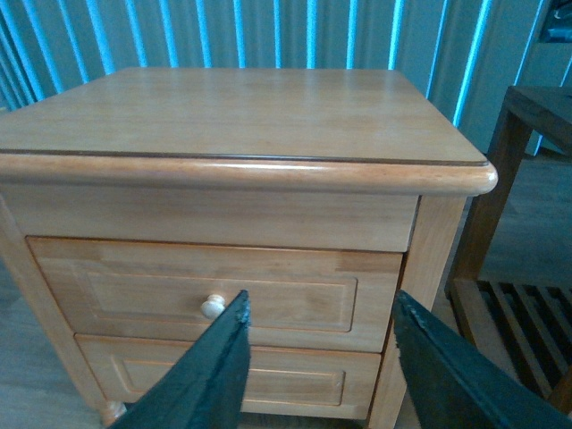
[request] What is the distance between the camera and the spot at (151, 407)? Measure in cm.
[reply] 6.1
[request] farther from camera: the spot at (443, 174) or the dark wooden slatted rack at pixel (497, 323)?
[reply] dark wooden slatted rack at pixel (497, 323)
[request] What's the depth to the spot at (108, 410)? Measure in cm.
[reply] 53.5
[request] What's the depth of the spot at (241, 265) in this frame? Measure in cm.
[reply] 34.6
